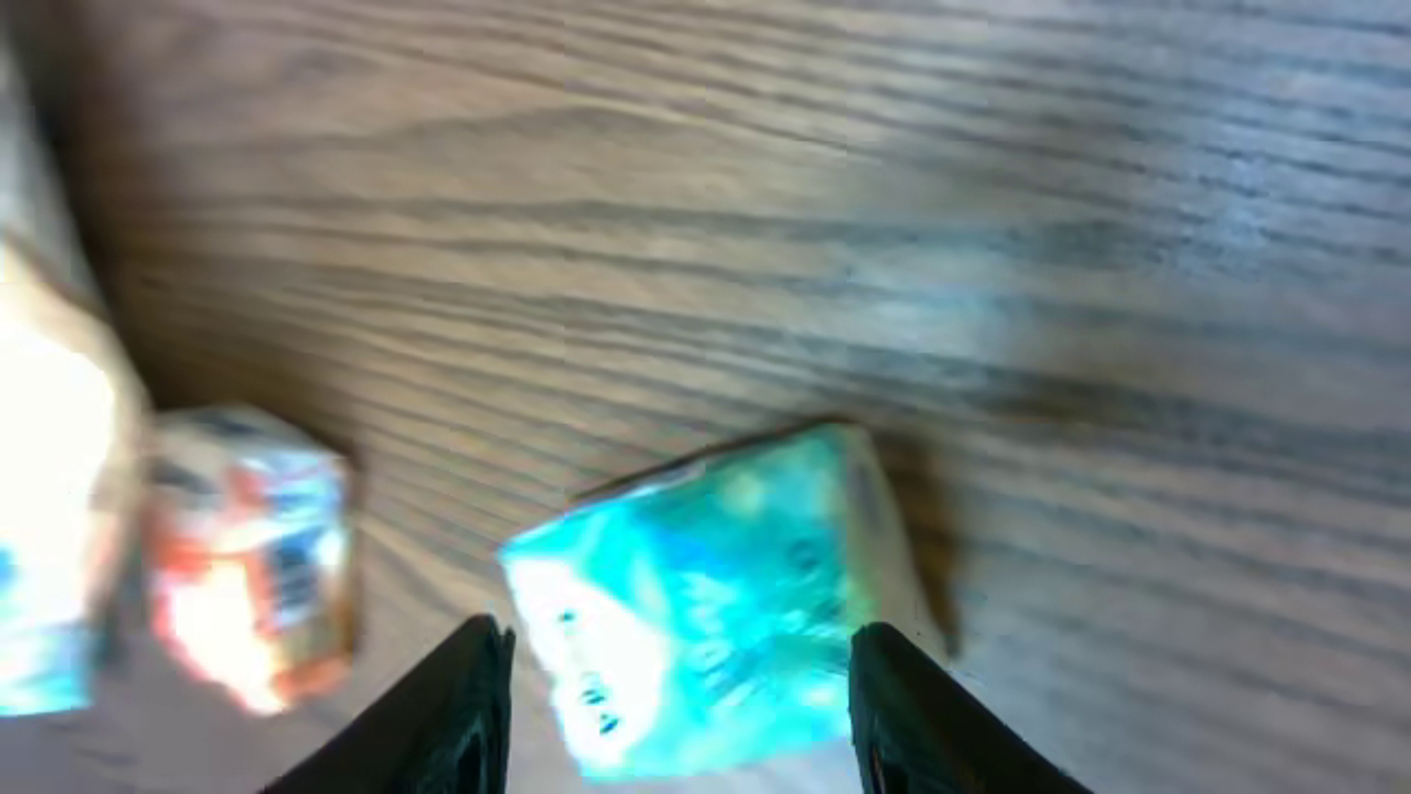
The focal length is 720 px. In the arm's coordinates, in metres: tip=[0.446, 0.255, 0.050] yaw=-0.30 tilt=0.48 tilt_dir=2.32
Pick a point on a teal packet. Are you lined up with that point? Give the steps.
Teal packet: pixel (697, 587)
Going straight down, the gripper lands at: (762, 578)
Gap right in the picture ≈ -0.011 m
Gap up in the picture ≈ -0.003 m
Picture right, in the arm's axes = (cos(yaw), sin(yaw)) = (cos(-0.30), sin(-0.30)) = (0.955, -0.296)
Picture up, in the arm's axes = (-sin(yaw), cos(yaw)) = (0.296, 0.955)
Move = gap right · picture right + gap up · picture up = -0.011 · (0.955, -0.296) + (-0.003) · (0.296, 0.955) = (-0.011, 0.000) m
Target = tip + move = (0.446, 0.255) + (-0.011, 0.000) = (0.435, 0.255) m
Length of the move = √((-0.011)² + 0.000²) = 0.011 m
Lined up (within 0.02 m)? 0.011 < 0.02, so yes
